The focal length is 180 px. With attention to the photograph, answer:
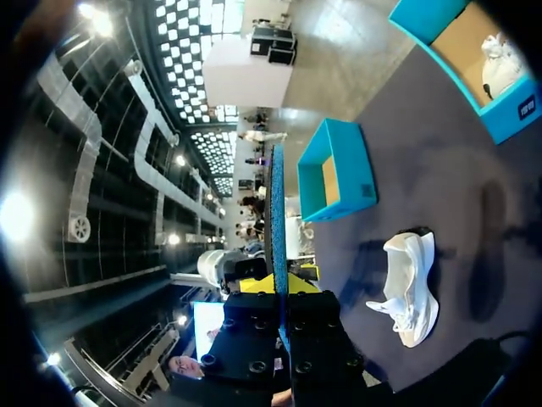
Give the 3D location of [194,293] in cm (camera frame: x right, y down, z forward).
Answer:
(-375.1, 360.5, 625.9)

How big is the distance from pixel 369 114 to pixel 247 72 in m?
5.458

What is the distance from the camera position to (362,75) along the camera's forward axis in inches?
57.38

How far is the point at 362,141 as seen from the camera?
544 mm

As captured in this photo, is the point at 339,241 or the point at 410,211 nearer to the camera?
the point at 410,211

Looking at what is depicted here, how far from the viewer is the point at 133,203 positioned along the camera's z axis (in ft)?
14.262

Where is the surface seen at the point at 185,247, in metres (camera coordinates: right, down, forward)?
(-4.419, 1.741, 7.056)

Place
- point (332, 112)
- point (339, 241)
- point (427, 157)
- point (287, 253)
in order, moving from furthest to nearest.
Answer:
point (332, 112)
point (287, 253)
point (339, 241)
point (427, 157)

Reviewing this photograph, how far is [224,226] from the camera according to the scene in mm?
7547

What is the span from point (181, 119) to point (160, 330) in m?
8.614

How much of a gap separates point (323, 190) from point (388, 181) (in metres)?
0.438

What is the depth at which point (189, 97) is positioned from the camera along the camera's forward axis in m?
5.240

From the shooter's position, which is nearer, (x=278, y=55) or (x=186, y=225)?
(x=278, y=55)

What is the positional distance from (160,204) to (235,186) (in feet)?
11.000

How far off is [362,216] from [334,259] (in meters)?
0.300

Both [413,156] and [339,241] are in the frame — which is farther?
[339,241]

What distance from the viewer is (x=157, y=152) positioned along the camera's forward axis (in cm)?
548.7

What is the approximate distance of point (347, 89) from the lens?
1.803 meters

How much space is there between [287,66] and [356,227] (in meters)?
5.505

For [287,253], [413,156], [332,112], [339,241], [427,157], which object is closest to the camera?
[427,157]

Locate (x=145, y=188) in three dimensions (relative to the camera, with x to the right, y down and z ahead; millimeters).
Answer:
(-4914, -709, 4947)

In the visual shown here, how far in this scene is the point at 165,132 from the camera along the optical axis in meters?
5.597

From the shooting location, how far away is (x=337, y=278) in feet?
2.442
